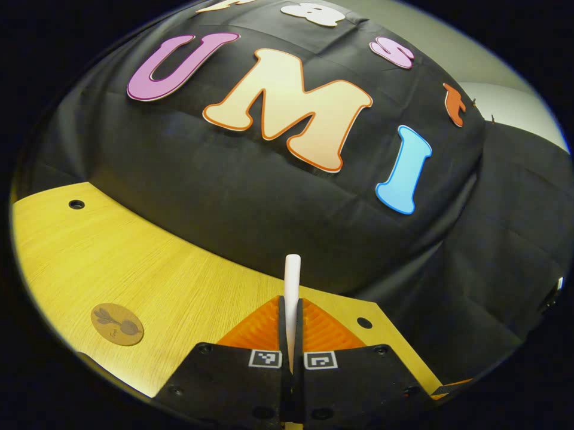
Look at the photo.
<question>I'm trying to tell which is farther from the camera, the spot at pixel (376, 86) or the spot at pixel (397, 291).</question>
<answer>the spot at pixel (397, 291)</answer>
<question>Give me the range from the camera to the spot at pixel (200, 318). Report lengths in millimetres.</question>
<answer>approx. 269 mm</answer>
<question>How much distance separates the camera from the spot at pixel (401, 176) (millimetres)?</question>
<answer>approx. 487 mm</answer>
<question>As seen in the photo, which lies farther from the camera: the spot at pixel (168, 278) or the spot at pixel (214, 223)?</question>
<answer>the spot at pixel (214, 223)</answer>
<question>For the log: distance between the spot at pixel (376, 86) and the spot at pixel (200, 318) (millimetres)?</question>
<answer>approx. 762 mm</answer>
<question>What's the range from the camera to the spot at pixel (260, 322) (millimetres)?</question>
<answer>approx. 98 mm</answer>
<question>Could you tell me how far apart the spot at pixel (214, 223) and the spot at pixel (260, 322) really are (millimetres)?</question>
<answer>approx. 408 mm</answer>
